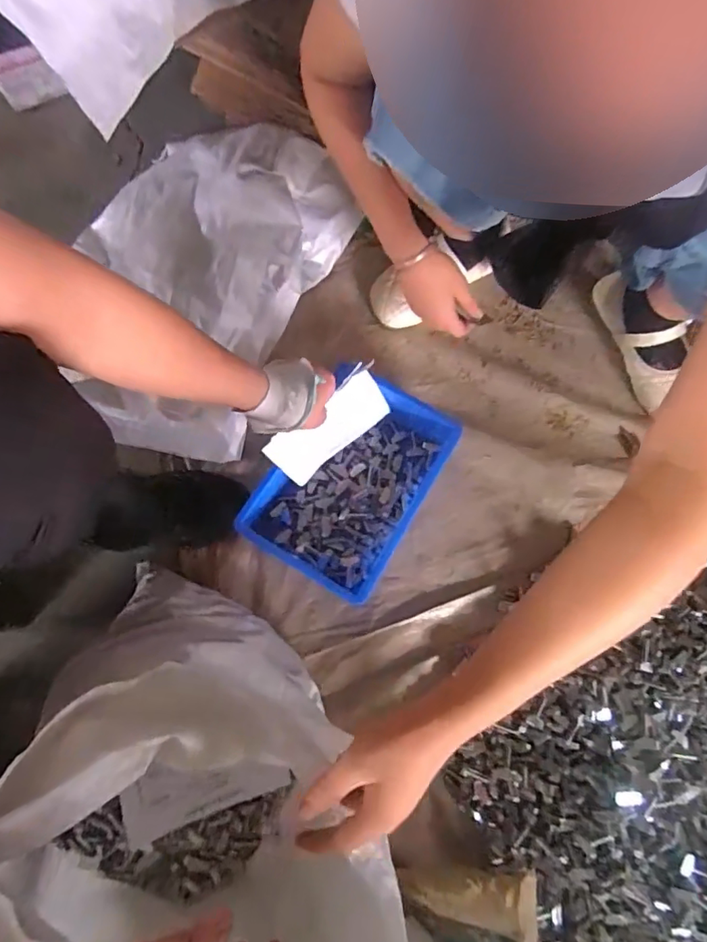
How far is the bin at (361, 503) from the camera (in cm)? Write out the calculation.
Opposite edges: (399, 388), (295, 569)
Real size ≈ 25.7 cm
Apparent size = √((399 − 295)² + (569 − 388)²) = 209 px
Focal length ≈ 530 px
Distance = focal length × real size ÷ apparent size = 530 × 25.7 ÷ 209 = 65.2 cm
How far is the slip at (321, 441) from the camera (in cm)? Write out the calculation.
Opposite edges: (278, 469), (378, 386)
Real size ≈ 15.6 cm
Apparent size = √((378 − 278)² + (469 − 386)²) = 130 px
Distance = focal length × real size ÷ apparent size = 530 × 15.6 ÷ 130 = 63.6 cm
